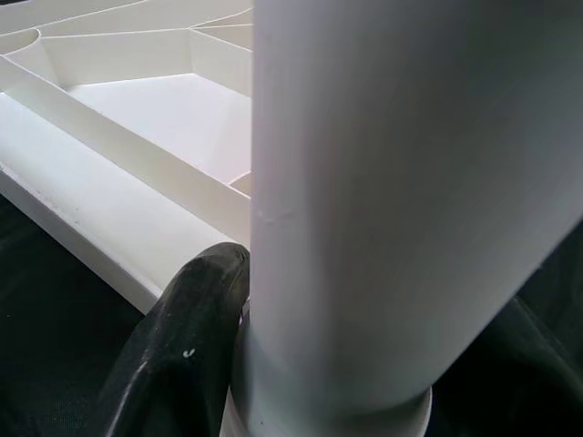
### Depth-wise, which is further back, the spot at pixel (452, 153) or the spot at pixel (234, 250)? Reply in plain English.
Probably the spot at pixel (234, 250).

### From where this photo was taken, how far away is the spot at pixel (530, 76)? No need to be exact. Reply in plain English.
4 cm, roughly.

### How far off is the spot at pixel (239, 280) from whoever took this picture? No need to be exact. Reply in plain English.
Maybe 7 cm.

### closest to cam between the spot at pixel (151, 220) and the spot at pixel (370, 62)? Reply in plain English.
The closer one is the spot at pixel (370, 62).

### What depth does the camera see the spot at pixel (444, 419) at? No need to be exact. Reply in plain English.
Roughly 6 cm.

